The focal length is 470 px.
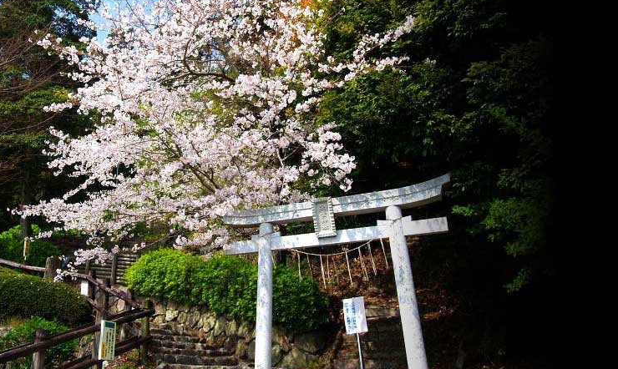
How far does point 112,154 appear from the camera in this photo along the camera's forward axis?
8048 millimetres

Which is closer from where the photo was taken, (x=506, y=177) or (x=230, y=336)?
(x=506, y=177)

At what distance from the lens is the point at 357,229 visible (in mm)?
7517

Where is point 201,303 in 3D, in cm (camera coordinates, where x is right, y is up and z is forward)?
(-267, -297, 1158)

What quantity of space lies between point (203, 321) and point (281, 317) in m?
2.10

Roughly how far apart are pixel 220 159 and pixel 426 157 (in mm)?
3552

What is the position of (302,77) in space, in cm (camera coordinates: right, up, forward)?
(-12, 198, 885)

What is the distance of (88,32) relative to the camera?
2242 centimetres

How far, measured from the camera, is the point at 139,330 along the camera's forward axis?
31.7 ft

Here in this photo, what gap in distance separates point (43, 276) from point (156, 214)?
6.67 meters

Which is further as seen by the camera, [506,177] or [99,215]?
[99,215]

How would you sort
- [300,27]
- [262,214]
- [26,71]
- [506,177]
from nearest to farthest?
1. [506,177]
2. [262,214]
3. [300,27]
4. [26,71]

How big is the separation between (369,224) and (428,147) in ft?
7.84

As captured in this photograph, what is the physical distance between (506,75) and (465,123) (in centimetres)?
95

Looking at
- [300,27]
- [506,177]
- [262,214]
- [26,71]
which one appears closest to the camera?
[506,177]

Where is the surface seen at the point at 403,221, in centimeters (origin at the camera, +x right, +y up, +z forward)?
(144, -57, 724)

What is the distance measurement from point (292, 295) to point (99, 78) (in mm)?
6110

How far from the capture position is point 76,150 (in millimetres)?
8550

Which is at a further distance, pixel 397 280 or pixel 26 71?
pixel 26 71

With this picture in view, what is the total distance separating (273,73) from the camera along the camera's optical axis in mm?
9660

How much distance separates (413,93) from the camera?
7789mm

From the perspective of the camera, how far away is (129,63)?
27.4ft

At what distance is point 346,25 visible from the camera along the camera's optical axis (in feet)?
29.7
